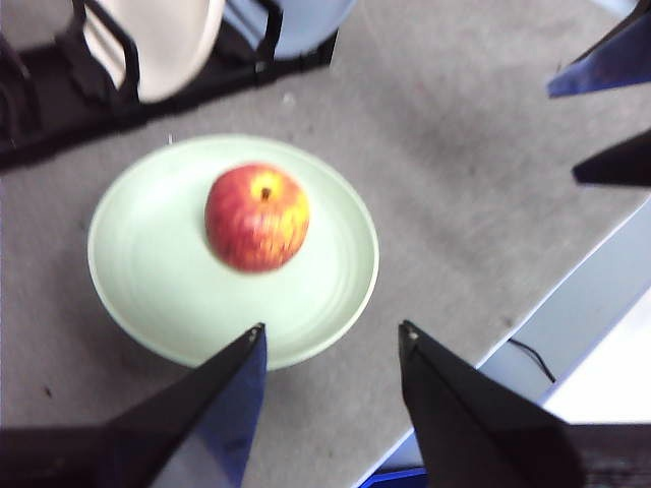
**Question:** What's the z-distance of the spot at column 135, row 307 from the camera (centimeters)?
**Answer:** ~30.2 centimeters.

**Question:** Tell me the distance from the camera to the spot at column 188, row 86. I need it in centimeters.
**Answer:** ~41.1 centimeters.

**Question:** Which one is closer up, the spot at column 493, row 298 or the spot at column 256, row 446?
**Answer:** The spot at column 256, row 446.

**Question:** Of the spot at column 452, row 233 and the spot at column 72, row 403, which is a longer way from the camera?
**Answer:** The spot at column 452, row 233.

